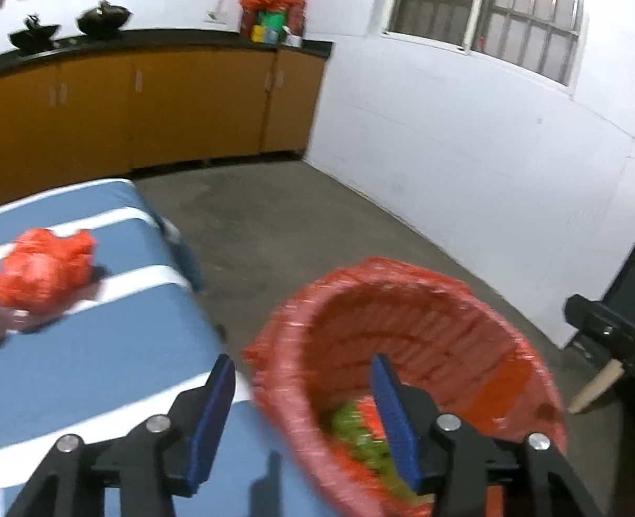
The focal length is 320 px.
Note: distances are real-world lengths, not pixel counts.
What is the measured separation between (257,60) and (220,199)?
0.831m

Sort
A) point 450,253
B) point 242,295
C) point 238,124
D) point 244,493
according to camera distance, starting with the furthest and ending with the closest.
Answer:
point 238,124, point 450,253, point 242,295, point 244,493

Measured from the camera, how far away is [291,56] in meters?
1.630

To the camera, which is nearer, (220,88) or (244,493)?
(244,493)

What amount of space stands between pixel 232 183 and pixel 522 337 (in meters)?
1.609

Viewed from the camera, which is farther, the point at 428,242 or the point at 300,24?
the point at 300,24

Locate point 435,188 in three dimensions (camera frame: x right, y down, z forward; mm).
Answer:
(579, -352, 1481)

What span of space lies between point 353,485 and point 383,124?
1743 mm

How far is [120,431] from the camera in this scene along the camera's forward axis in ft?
0.472

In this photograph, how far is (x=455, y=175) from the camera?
4.528 ft

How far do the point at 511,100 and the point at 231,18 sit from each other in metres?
1.816

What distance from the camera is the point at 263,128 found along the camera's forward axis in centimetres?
182.8

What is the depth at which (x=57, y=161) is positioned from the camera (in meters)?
1.119

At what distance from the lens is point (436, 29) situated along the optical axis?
4.566 ft

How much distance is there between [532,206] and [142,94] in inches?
72.38

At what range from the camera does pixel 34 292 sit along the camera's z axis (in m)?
0.174

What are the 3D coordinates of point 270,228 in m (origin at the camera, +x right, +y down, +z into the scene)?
(-0.200, -0.130, 1.361)

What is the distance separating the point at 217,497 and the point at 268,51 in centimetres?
193.9

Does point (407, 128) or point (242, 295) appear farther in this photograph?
point (407, 128)

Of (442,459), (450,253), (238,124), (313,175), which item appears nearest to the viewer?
(442,459)

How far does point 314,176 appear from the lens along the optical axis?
1.981 meters

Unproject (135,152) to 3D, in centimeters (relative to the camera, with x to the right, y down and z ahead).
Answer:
(-92.3, -56.7, 139.9)

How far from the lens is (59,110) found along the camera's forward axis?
1.000 metres
